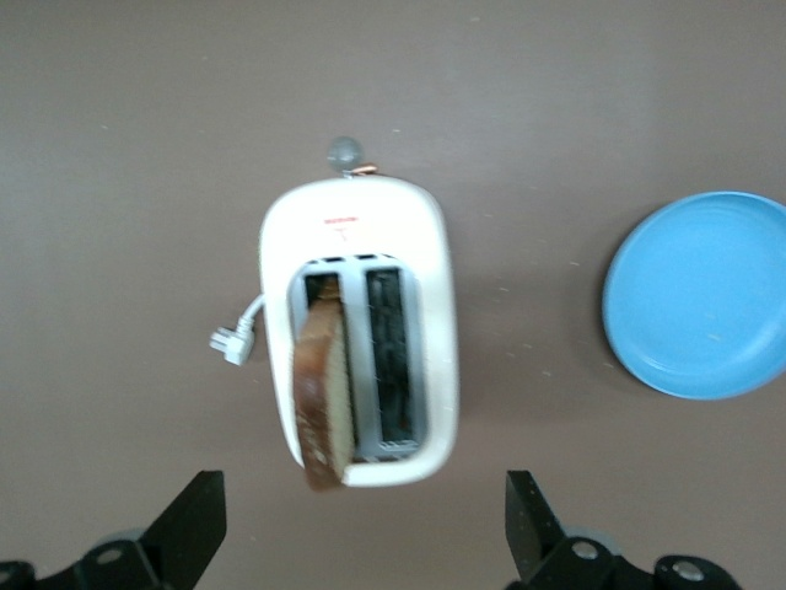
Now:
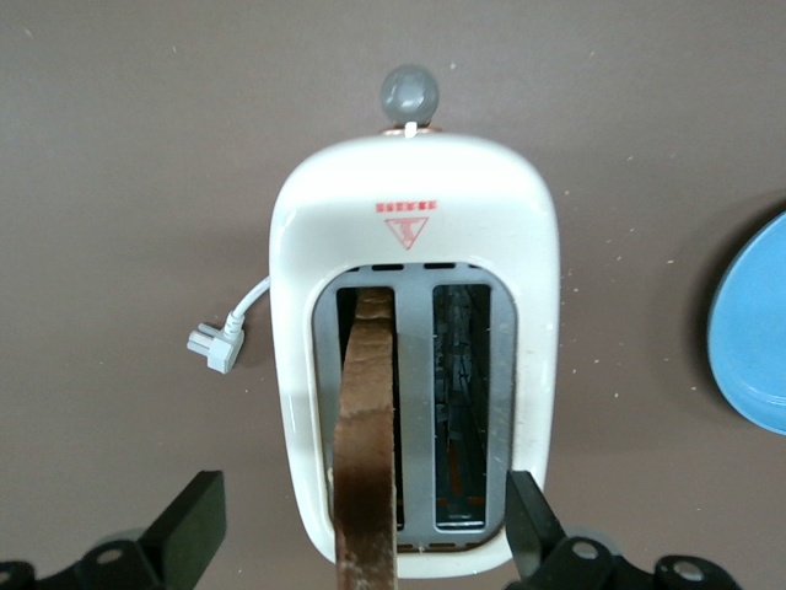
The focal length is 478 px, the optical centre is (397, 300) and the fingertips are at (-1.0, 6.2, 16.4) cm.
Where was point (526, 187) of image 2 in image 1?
[417, 204]
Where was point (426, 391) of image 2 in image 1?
[366, 343]
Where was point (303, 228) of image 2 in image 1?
[280, 236]
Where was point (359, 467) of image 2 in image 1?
[306, 362]
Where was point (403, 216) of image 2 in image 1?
[341, 226]
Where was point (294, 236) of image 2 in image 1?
[274, 242]
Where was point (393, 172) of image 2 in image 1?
[333, 200]
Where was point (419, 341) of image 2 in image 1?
[358, 307]
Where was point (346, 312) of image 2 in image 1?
[312, 293]
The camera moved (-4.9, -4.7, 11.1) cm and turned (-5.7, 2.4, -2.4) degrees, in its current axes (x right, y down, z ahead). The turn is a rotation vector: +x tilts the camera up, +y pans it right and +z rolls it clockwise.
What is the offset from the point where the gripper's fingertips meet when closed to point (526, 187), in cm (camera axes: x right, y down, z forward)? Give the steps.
In image 1: (417, 204)
Lens distortion: small
With the camera's turn undone = (417, 204) rotated by (5.7, -2.4, 2.4) degrees = (402, 154)
Parallax in x = 402 - 526 = -124 px
Pixels from centre = 402 - 397 = 5 px
Depth = (focal length * move right - pixels from centre * move ahead) / parallax = (478 * (-4.9) - 5 * 11.1) / (-124) = (-2342.2 - 55.5) / (-124) = -2397.7 / (-124) = 19.3 cm
Right of the camera = (x - centre x) * depth / focal length = (526 - 397) * 19.3 / 478 = 5.2 cm
Down from the camera = (y - centre y) * depth / focal length = (187 - 300) * 19.3 / 478 = -4.6 cm
Offset = (right, down, depth) - fingertips = (5.2, -4.6, 19.3) - (-1.0, 6.2, 16.4) = (6.2, -10.8, 2.9) cm
Is that point where the fingertips would close? no
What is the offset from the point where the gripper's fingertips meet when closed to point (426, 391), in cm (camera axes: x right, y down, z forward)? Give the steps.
In image 1: (366, 343)
Lens distortion: small
With the camera's turn undone = (366, 343) rotated by (5.7, -2.4, 2.4) degrees = (345, 294)
Parallax in y = 294 - 391 = -97 px
Pixels from centre = 294 - 300 = -6 px
Depth = (focal length * move down - pixels from centre * move ahead) / parallax = (478 * (-4.7) - (-6) * 11.1) / (-97) = (-2246.6 - (-66.6)) / (-97) = -2180 / (-97) = 22.5 cm
Right of the camera = (x - centre x) * depth / focal length = (426 - 397) * 22.5 / 478 = 1.4 cm
Down from the camera = (y - centre y) * depth / focal length = (391 - 300) * 22.5 / 478 = 4.3 cm
Offset = (right, down, depth) - fingertips = (1.4, 4.3, 22.5) - (-1.0, 6.2, 16.4) = (2.4, -1.9, 6.1) cm
Is that point where the fingertips would close? no
